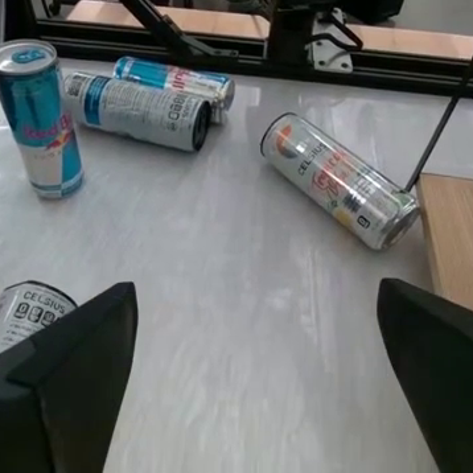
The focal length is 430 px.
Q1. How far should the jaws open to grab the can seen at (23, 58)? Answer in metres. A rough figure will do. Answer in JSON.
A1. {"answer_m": 0.05}

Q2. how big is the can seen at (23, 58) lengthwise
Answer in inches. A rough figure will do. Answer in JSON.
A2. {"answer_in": 5}

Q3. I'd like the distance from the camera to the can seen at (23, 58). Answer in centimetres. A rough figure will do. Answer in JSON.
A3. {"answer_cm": 33}

